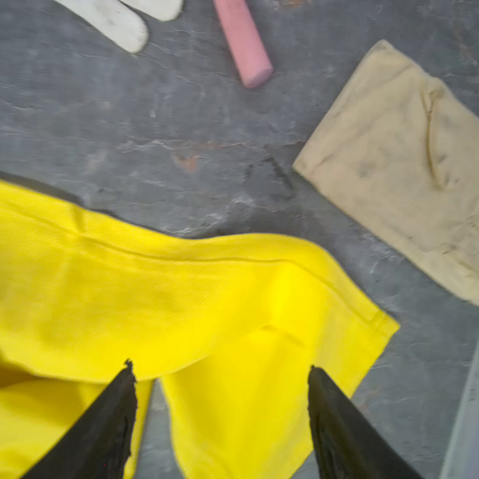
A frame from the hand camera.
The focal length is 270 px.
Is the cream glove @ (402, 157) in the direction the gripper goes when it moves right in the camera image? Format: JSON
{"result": "yes"}
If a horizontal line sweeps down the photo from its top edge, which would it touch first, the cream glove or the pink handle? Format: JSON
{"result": "the pink handle"}
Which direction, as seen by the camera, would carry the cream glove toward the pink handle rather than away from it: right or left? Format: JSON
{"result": "left"}
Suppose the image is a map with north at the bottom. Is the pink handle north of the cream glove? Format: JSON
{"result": "no"}
